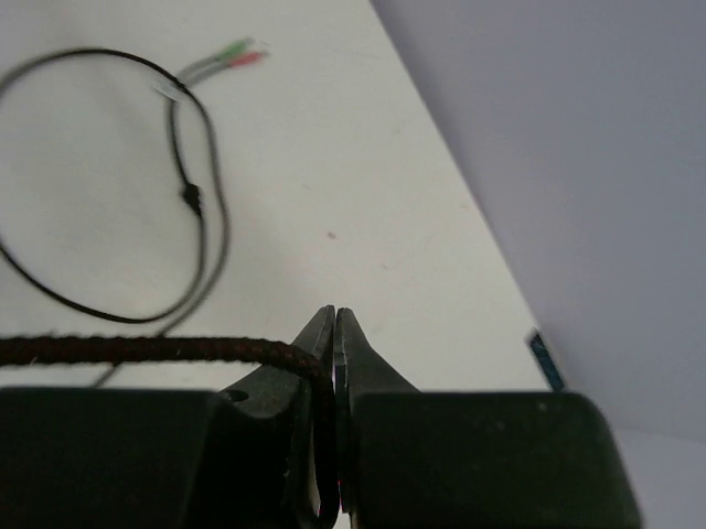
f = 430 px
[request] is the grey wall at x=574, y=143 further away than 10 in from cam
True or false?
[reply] true
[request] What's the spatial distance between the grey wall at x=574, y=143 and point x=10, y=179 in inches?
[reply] 20.2
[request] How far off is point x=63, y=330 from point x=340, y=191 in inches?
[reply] 11.2
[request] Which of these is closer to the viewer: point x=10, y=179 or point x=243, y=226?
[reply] point x=10, y=179
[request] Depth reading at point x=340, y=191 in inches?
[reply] 18.5
